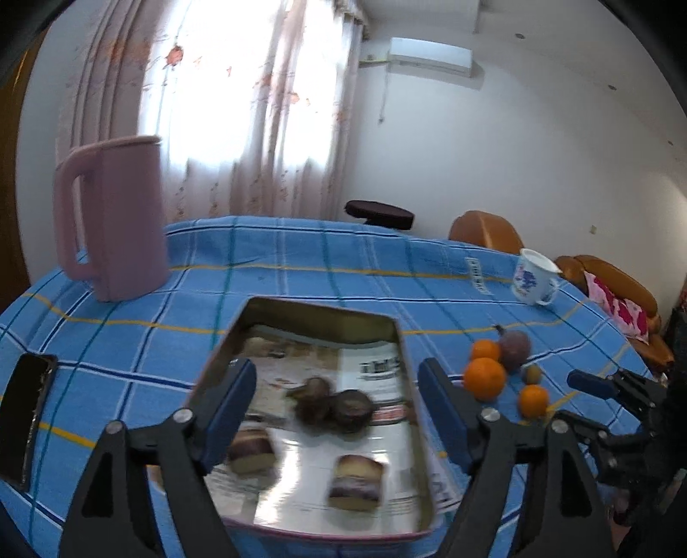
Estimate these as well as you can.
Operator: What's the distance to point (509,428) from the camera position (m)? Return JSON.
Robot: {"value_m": 0.061}
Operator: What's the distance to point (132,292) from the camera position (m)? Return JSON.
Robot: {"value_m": 0.278}
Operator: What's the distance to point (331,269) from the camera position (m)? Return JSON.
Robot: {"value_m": 0.425}
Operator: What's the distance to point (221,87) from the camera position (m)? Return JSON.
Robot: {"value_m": 0.839}
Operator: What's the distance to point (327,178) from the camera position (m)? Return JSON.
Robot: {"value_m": 2.154}
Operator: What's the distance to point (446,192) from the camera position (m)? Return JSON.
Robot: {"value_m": 2.260}
